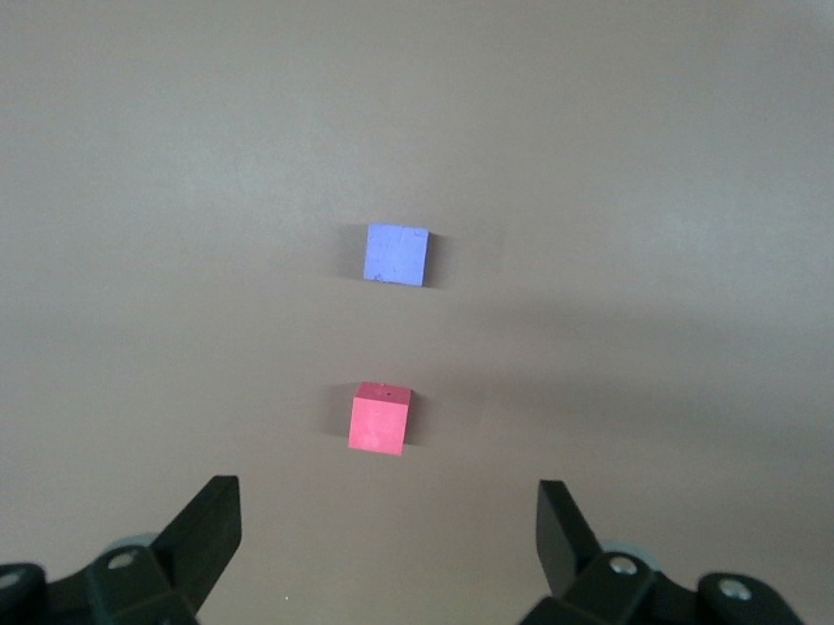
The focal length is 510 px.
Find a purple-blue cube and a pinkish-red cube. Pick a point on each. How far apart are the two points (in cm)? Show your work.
Purple-blue cube: pixel (398, 253), depth ≈ 52.1 cm
Pinkish-red cube: pixel (379, 418), depth ≈ 55.0 cm
Offset across the image ≈ 17.8 cm
Depth offset = 55.0 − 52.1 = 2.9 cm
Straight-line distance = √(offset across the image² + depth offset²) = √(17.8² + 2.9²) = 18.0 cm
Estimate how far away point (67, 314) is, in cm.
59.8
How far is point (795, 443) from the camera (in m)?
0.604
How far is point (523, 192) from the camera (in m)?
0.568
